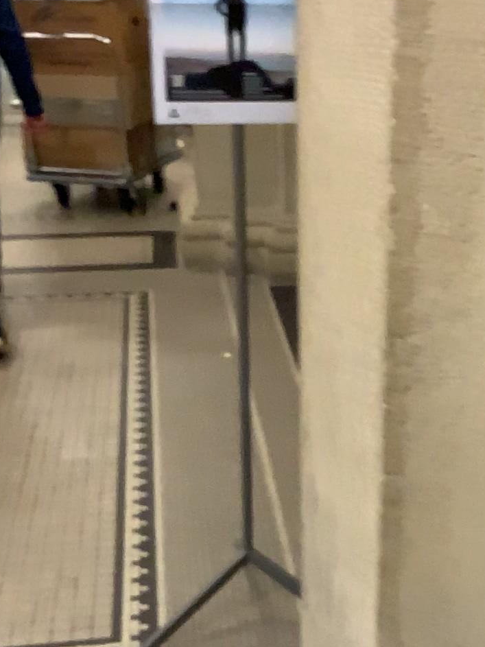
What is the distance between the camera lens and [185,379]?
3.87m

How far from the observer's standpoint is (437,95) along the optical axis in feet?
3.05

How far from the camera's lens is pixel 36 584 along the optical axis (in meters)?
2.66

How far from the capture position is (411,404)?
1021mm

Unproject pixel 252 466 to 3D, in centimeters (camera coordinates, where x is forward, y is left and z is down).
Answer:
(233, -2, 30)

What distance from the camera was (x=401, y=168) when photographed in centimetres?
96

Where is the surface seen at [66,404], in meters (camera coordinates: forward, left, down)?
(3.69, 0.58, 0.27)

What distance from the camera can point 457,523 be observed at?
1060 mm

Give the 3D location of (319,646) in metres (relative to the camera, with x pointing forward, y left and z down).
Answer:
(1.63, -0.11, 0.49)

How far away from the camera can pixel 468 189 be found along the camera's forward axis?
3.12ft

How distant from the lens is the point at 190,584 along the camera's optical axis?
103 inches

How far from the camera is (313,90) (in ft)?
4.27
